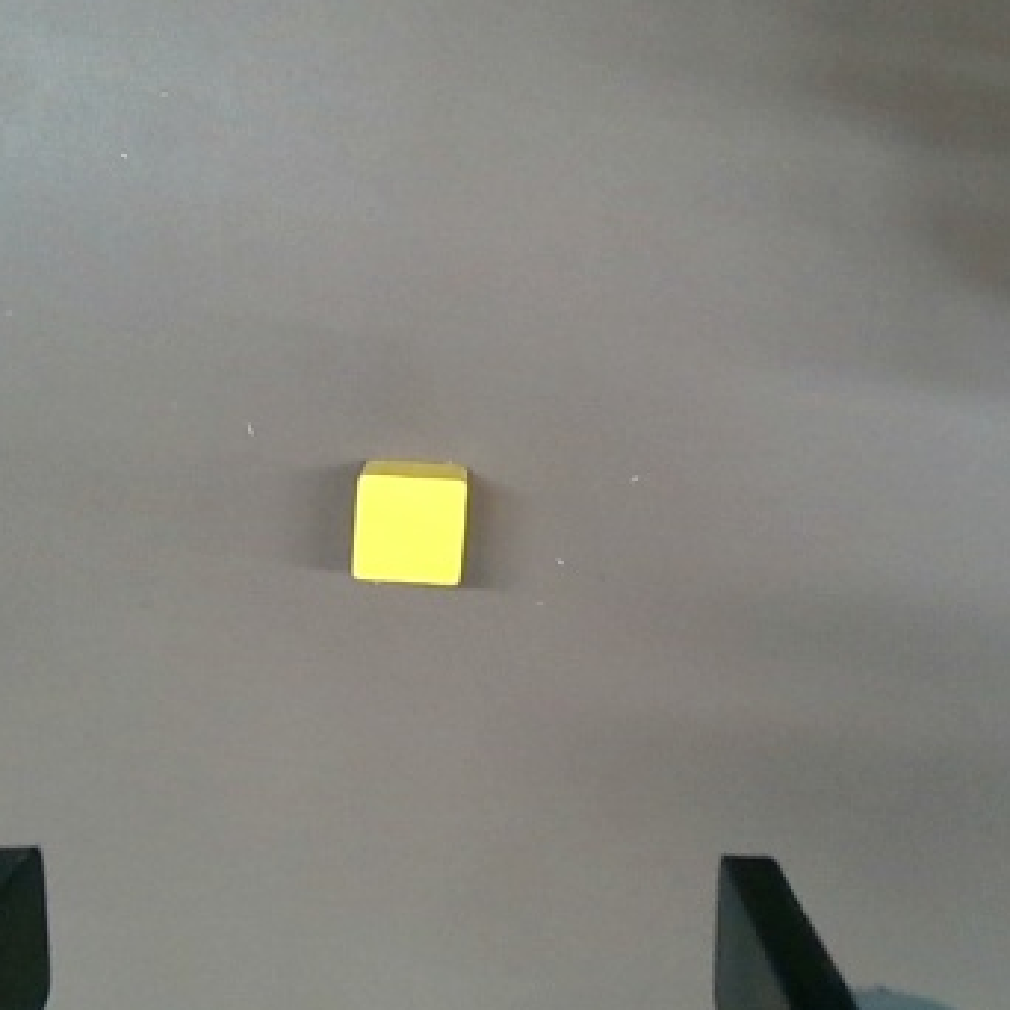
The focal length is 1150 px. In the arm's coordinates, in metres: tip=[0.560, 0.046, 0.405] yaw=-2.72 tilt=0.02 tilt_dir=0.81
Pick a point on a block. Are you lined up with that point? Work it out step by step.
Block: pixel (409, 524)
Going straight down, the gripper lands at: (454, 501)
Error right in the image ≈ -0.021 m
Error up in the image ≈ -0.010 m
Image right, in the arm's axes = (cos(yaw), sin(yaw)) = (cos(-2.72), sin(-2.72)) = (-0.912, -0.409)
Image up, in the arm's axes = (-sin(yaw), cos(yaw)) = (0.409, -0.912)
Move = error right × image right + error up × image up = -0.021 × (-0.912, -0.409) + (-0.010) × (0.409, -0.912) = (0.015, 0.018) m
Target = tip + move = (0.560, 0.046) + (0.015, 0.018) = (0.575, 0.064) m
Distance to move = √(0.015² + 0.018²) = 0.023 m
Lined up (within 0.02 m)? 0.023 ≥ 0.02, so no
